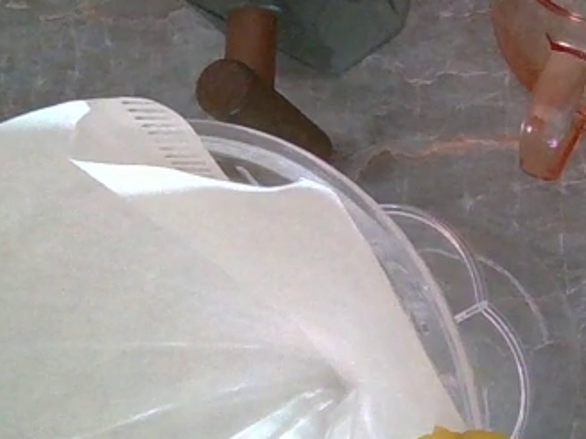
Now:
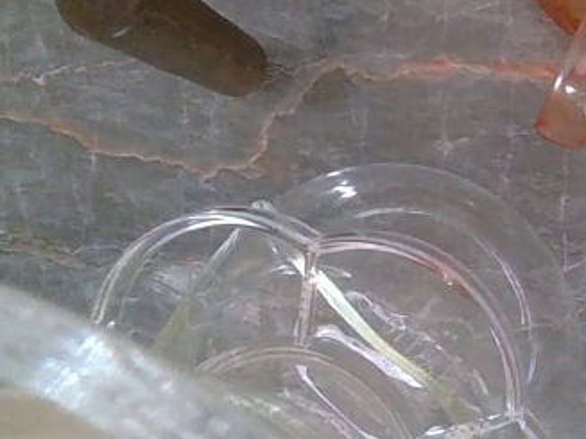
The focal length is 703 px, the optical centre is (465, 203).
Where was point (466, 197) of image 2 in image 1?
[486, 241]
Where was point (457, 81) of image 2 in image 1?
[474, 152]
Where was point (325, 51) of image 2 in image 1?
[375, 138]
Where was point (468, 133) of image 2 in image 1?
[484, 191]
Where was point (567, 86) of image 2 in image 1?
[528, 127]
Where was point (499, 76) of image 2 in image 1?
[504, 146]
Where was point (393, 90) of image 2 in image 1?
[426, 163]
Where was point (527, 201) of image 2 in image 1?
[533, 240]
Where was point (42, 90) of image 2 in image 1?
hidden
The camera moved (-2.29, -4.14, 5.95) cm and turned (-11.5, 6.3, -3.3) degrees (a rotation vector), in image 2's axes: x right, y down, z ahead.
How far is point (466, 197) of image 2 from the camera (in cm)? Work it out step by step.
Same point in image 1: (486, 241)
Lens distortion: small
With the camera's turn undone = (486, 241) rotated by (11.5, -6.3, 3.3) degrees = (410, 98)
Parallax in y = 98 - 197 = -99 px
Pixels from centre = 98 - 203 = -105 px
Depth = (focal length * move down - pixels from centre * move ahead) / parallax = (703 * (-4.14) - (-105) * 5.95) / (-99) = (-2910.42 - (-624.75)) / (-99) = -2285.67 / (-99) = 23.1 cm
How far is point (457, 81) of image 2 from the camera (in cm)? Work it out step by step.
Same point in image 1: (474, 152)
Lens distortion: small
With the camera's turn undone = (474, 152) rotated by (11.5, -6.3, 3.3) degrees = (402, 4)
Parallax in y = 4 - 81 = -77 px
Pixels from centre = 4 - 203 = -199 px
Depth = (focal length * move down - pixels from centre * move ahead) / parallax = (703 * (-4.14) - (-199) * 5.95) / (-77) = (-2910.42 - (-1184.05)) / (-77) = -1726.37 / (-77) = 22.4 cm
